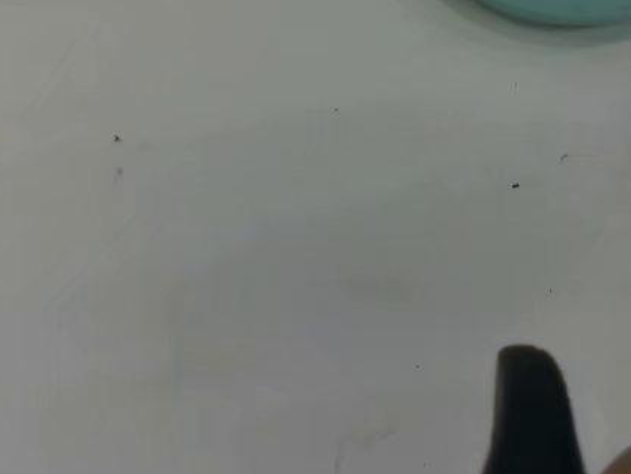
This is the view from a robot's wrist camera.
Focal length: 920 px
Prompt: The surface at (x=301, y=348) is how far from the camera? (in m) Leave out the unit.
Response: 0.448

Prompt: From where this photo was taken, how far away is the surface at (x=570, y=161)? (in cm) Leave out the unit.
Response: 47.3

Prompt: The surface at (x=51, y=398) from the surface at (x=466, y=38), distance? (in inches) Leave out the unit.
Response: 11.3

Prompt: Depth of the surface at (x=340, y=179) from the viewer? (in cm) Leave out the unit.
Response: 48.3

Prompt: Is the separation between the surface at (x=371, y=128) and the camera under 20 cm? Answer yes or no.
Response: No

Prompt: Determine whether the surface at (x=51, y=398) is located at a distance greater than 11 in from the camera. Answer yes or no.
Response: Yes

